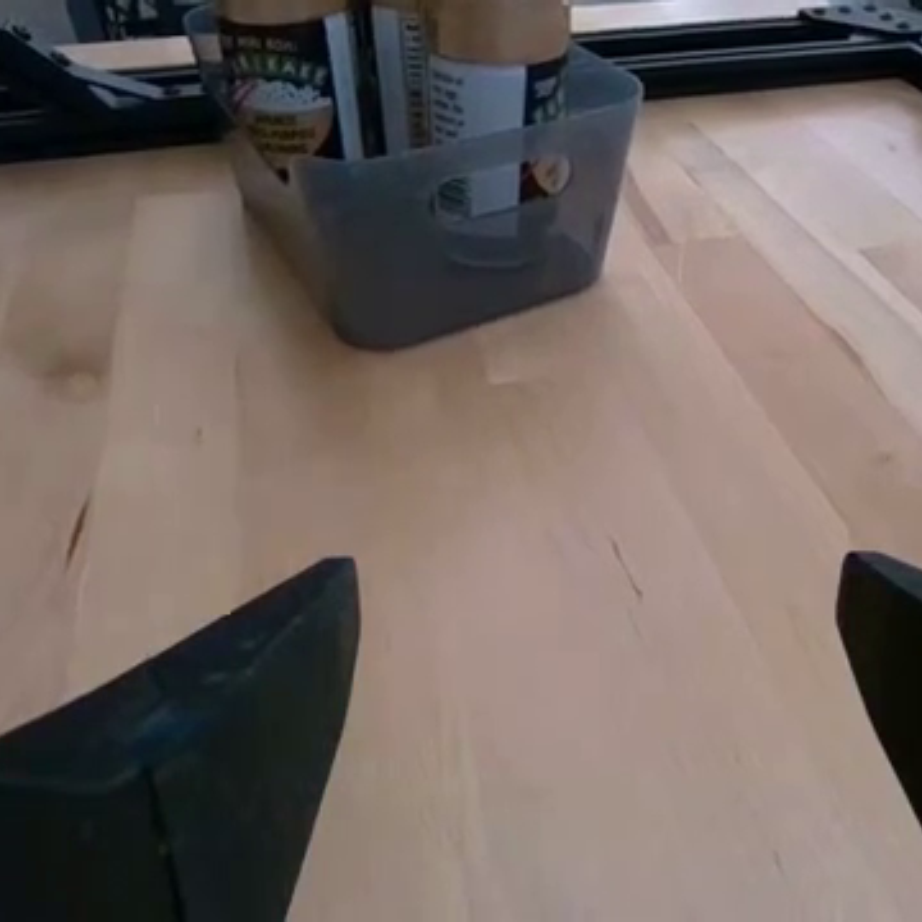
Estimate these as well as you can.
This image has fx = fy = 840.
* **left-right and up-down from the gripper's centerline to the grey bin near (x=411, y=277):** Left: 0.052 m; up: 0.010 m
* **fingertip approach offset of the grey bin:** 0.226 m
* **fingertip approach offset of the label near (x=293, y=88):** 0.270 m
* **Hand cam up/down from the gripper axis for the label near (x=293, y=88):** Up
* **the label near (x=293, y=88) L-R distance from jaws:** Left: 0.102 m
